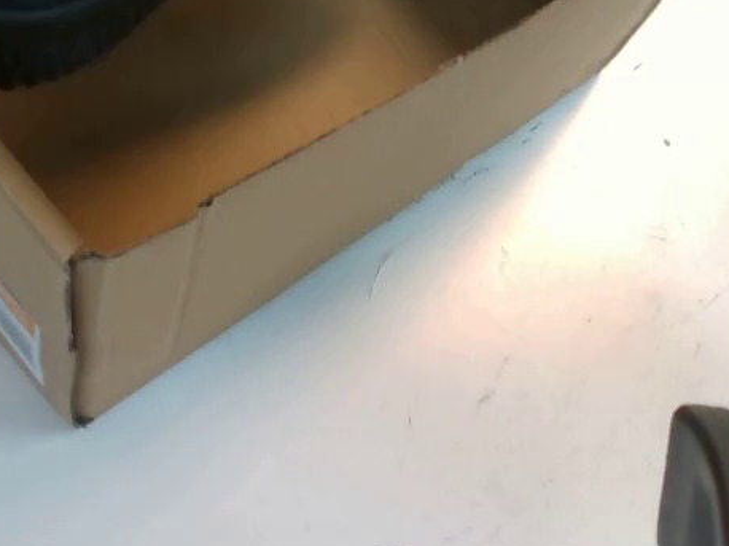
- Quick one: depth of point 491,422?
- 38.7 cm
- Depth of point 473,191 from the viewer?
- 43.8 cm
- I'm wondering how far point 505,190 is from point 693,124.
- 12.0 cm
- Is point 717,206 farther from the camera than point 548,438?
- Yes
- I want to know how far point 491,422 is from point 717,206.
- 17.4 cm
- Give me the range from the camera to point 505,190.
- 44.2 cm
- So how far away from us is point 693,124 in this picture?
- 49.2 cm
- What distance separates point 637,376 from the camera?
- 41.4 cm
